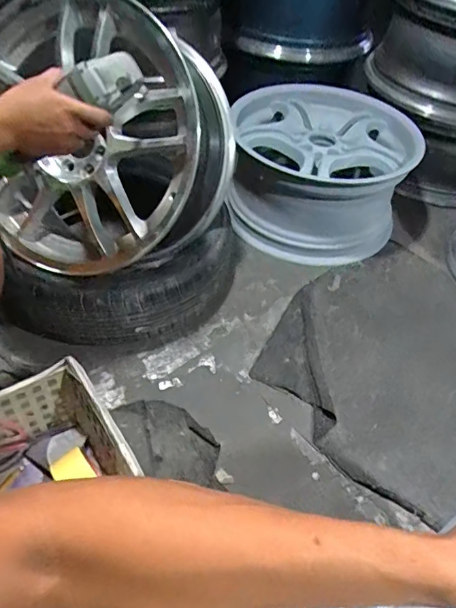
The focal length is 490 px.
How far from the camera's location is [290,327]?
1.002 m

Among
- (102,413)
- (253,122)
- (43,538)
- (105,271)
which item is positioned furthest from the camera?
(253,122)

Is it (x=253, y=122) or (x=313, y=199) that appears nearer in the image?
(x=313, y=199)

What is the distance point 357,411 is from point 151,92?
652 millimetres

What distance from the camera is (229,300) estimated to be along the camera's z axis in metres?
1.075

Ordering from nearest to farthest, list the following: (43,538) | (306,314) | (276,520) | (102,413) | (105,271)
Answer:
(43,538) → (276,520) → (102,413) → (105,271) → (306,314)

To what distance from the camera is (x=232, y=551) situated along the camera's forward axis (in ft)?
0.843

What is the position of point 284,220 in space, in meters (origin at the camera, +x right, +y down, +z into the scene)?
(0.132, -0.195, 1.140)

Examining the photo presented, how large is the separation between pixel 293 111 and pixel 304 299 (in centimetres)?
54.7

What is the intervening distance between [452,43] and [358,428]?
1031mm

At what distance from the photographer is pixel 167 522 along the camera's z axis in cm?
25.9

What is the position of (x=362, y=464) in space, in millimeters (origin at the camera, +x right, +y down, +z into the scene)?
(227, 272, 821)

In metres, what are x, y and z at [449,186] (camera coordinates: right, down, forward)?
(0.622, -0.330, 1.366)

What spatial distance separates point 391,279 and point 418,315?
11.7 cm

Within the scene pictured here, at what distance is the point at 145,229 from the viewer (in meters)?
0.851

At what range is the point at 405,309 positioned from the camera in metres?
1.091

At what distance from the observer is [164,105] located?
84.5 centimetres

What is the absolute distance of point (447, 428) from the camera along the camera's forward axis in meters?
0.867

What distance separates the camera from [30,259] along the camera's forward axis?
33.98 inches

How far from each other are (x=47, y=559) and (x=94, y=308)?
2.203 ft

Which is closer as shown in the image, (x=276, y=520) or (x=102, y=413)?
(x=276, y=520)

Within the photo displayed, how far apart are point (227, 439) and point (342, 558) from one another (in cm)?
57.6

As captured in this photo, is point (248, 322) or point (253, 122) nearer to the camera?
point (248, 322)
